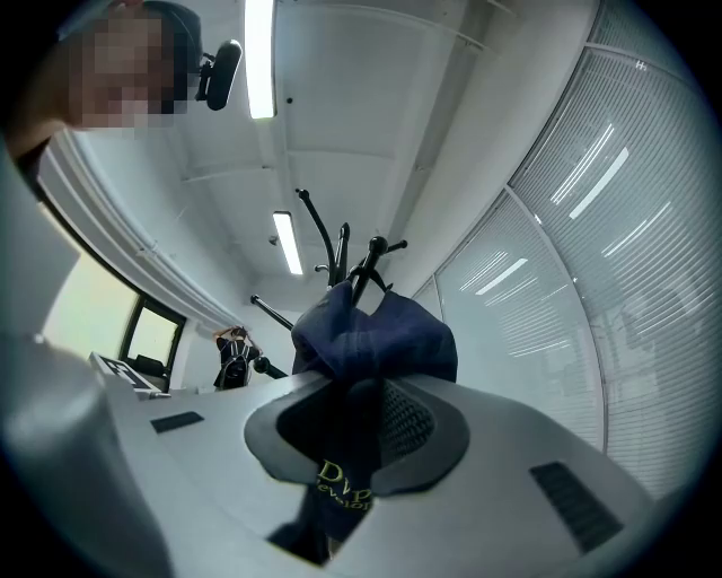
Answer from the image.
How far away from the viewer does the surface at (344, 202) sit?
87.9 in

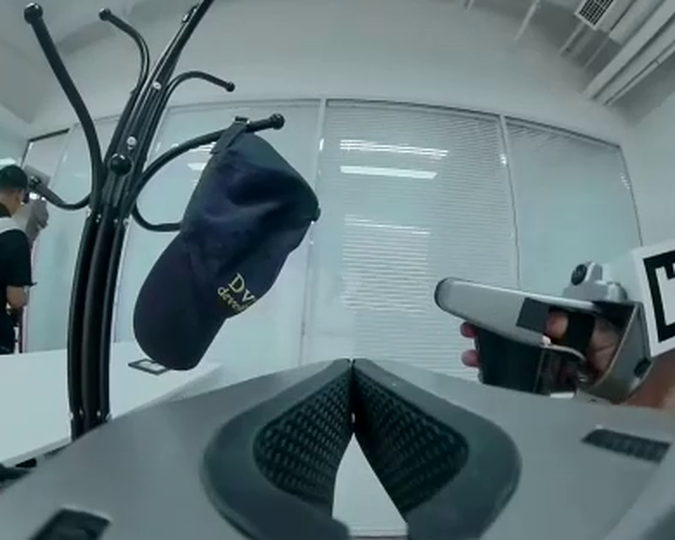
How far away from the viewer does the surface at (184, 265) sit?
9.0 in

